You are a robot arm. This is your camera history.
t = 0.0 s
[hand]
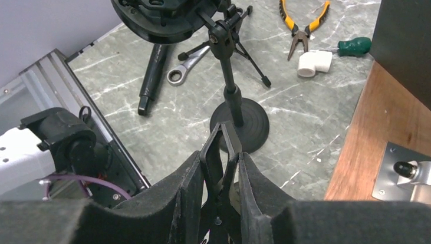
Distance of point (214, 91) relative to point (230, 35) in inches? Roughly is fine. 11 inches.
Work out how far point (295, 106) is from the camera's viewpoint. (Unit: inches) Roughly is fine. 19 inches.
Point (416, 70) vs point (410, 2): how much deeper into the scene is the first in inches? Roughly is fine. 4 inches.
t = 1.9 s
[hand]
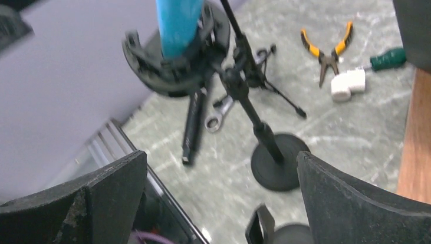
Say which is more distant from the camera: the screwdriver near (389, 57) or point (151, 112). Point (151, 112).
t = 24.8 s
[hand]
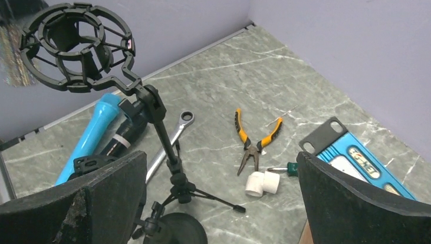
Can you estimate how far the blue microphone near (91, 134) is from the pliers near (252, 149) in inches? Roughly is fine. 13 inches.
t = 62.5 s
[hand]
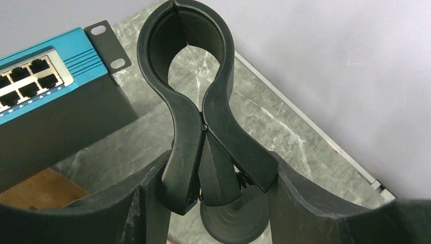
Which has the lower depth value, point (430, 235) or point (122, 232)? Point (430, 235).
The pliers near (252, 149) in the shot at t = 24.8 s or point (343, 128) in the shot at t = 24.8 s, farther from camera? The pliers near (252, 149) in the shot at t = 24.8 s.
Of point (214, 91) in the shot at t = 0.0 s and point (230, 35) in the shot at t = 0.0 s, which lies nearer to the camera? Point (230, 35) in the shot at t = 0.0 s.
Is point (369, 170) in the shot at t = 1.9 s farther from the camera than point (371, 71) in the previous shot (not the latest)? No.
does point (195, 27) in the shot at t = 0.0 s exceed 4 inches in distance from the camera Yes.
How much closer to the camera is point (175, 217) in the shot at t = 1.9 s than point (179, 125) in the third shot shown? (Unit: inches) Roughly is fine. 3 inches.
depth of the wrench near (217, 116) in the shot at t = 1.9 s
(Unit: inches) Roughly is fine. 22 inches.
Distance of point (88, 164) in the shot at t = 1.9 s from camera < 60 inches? Yes.
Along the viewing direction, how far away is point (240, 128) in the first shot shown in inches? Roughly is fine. 18 inches.
